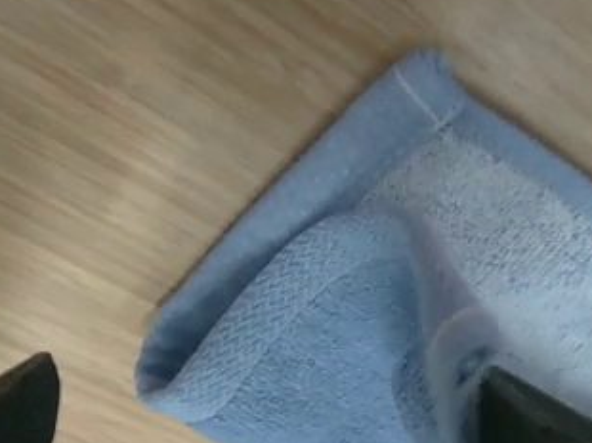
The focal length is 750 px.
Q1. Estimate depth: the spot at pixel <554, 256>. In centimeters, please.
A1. Its depth is about 17.8 cm.

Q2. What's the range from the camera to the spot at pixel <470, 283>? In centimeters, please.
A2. Its depth is about 18.0 cm.

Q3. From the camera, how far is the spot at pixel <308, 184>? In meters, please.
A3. 0.164 m or so.

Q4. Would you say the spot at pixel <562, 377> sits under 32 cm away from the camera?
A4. Yes.

